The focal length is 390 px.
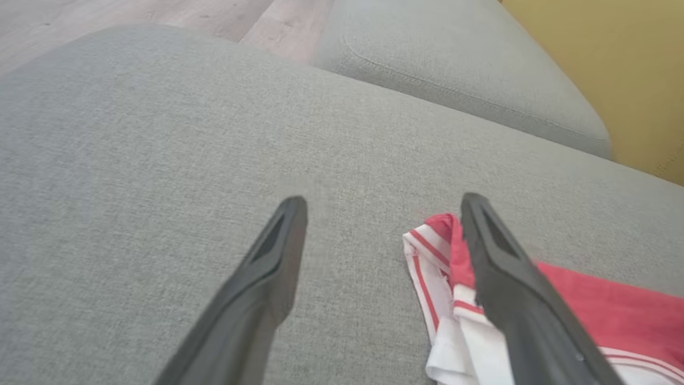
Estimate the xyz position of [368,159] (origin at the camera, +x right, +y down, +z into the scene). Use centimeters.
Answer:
(2.2, -2.7, 31.8)

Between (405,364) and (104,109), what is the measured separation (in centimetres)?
26.8

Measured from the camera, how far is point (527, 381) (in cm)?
6.9

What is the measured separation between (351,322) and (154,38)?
1.158ft

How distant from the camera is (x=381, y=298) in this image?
0.743 ft

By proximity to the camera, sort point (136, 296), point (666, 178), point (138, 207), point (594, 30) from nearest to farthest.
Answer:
1. point (136, 296)
2. point (138, 207)
3. point (666, 178)
4. point (594, 30)

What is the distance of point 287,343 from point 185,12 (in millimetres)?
1412

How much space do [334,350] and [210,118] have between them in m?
0.20

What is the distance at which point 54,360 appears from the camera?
0.563 feet

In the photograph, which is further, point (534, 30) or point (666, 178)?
point (534, 30)

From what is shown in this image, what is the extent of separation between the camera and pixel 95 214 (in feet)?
0.73

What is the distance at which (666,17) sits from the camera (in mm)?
668

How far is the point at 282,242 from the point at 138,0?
150.9 cm

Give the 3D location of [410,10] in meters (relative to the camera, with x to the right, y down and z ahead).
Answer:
(0.142, -0.383, 0.789)

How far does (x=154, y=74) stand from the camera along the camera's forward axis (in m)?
0.34

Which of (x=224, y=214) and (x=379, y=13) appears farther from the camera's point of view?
(x=379, y=13)

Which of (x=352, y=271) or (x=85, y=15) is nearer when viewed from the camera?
(x=352, y=271)

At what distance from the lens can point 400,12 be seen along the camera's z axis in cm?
76.6

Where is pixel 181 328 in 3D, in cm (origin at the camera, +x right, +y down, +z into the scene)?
(-7.4, 6.3, 19.2)

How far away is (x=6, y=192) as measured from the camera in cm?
22.4

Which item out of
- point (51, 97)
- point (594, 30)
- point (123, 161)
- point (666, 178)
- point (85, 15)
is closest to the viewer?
point (123, 161)

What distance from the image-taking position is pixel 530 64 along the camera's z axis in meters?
0.75

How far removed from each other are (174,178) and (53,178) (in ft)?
0.21
